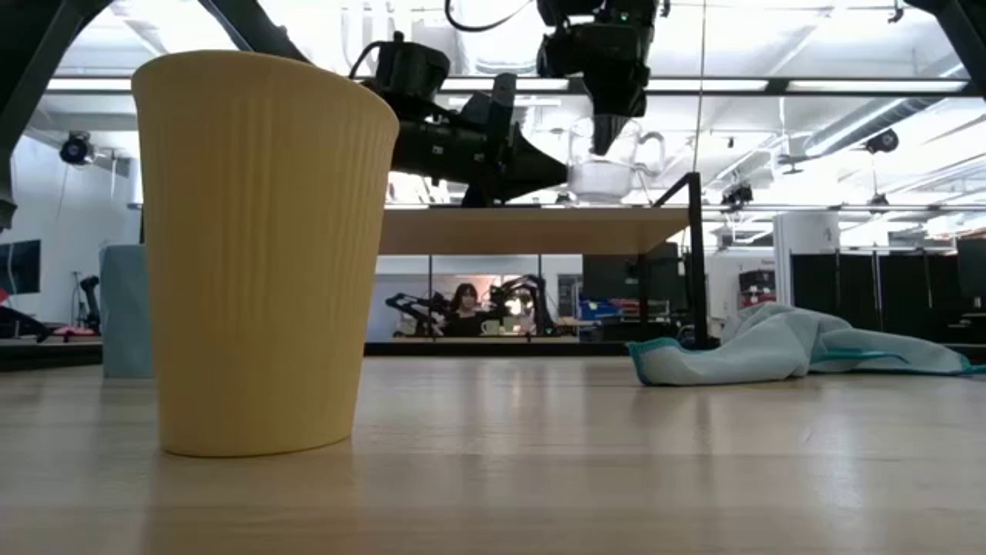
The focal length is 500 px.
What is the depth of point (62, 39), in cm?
43.2
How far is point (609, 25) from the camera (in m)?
0.458
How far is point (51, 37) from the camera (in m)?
0.418
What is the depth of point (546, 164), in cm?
51.9
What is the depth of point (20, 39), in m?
0.401
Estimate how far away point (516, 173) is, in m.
0.507
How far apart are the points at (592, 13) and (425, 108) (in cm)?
22.5
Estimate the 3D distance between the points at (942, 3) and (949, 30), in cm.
2.3
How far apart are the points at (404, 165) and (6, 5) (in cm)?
33.4
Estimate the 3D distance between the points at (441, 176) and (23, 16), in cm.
36.0
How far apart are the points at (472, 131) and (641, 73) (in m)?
0.200
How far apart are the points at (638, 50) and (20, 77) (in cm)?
51.6
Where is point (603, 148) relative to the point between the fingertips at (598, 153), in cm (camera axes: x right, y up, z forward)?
0.3, 0.3, -0.8
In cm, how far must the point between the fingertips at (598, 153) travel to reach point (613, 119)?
3.8
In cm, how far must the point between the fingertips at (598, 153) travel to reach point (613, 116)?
4.1
